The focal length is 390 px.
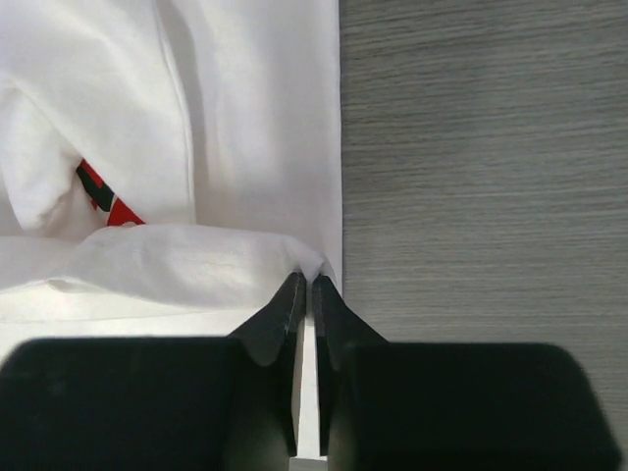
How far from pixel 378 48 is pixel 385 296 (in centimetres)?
11.9

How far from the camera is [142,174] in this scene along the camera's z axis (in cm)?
17.1

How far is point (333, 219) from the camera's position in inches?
7.33

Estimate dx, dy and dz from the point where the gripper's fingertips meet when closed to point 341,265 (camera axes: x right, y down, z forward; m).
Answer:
(0.016, -0.002, 0.049)

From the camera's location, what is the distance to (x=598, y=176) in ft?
0.529

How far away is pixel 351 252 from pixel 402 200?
3.7 centimetres

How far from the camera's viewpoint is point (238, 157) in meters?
0.176

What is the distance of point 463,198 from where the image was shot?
0.174 metres

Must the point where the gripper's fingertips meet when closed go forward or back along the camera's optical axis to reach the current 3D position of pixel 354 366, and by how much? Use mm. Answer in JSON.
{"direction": "back", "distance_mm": 116}

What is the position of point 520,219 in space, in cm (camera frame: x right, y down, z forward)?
(9.4, -0.7, 17.4)

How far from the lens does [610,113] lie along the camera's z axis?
0.494 feet

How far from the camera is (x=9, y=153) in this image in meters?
0.171

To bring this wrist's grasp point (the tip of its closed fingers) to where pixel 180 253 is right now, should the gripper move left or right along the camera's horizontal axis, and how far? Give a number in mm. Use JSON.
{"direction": "left", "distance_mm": 54}

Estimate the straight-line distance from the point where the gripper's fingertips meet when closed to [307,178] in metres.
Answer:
0.053

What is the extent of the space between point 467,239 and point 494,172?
34 millimetres

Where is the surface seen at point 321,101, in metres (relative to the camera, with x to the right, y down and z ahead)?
(0.003, -0.057, 0.164)

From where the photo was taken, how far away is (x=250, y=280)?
0.159 m

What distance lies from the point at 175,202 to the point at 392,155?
0.101 m

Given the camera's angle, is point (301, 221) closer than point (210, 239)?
No

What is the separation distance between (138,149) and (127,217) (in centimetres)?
4.3

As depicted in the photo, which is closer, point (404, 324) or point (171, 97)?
point (171, 97)

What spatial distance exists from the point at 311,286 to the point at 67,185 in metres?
0.133

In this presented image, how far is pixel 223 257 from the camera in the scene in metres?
0.159

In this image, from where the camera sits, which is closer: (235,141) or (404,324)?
(235,141)

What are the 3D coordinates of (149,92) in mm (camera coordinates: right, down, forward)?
(-69, -59, 159)
